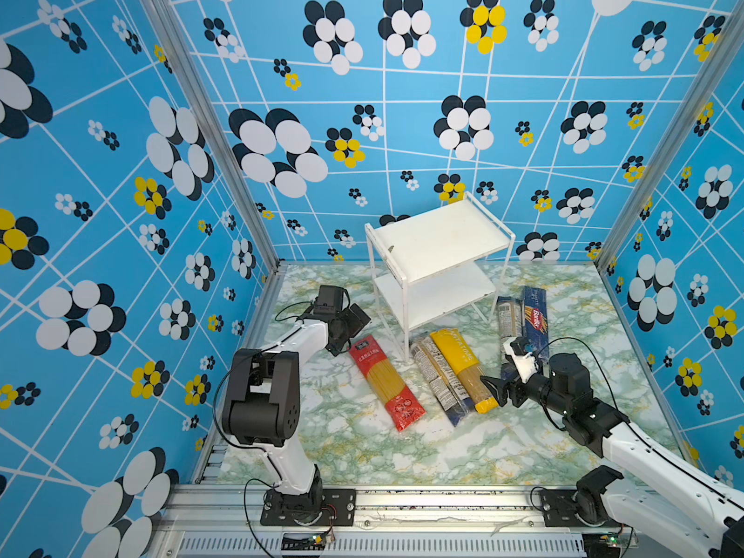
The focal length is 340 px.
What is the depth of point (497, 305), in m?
1.095
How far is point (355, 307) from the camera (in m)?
0.919
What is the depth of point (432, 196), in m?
1.060
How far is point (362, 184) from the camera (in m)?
1.034
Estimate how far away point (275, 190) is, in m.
1.038
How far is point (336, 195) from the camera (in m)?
1.063
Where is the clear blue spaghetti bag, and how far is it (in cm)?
(430, 362), 94.2 cm
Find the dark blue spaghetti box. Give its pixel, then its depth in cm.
(531, 296), 108.3 cm
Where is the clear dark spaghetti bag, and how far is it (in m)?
(510, 310), 1.055 m
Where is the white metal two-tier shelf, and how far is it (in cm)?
(429, 264), 76.6 cm
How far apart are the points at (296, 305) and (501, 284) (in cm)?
66.3
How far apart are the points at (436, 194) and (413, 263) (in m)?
0.384
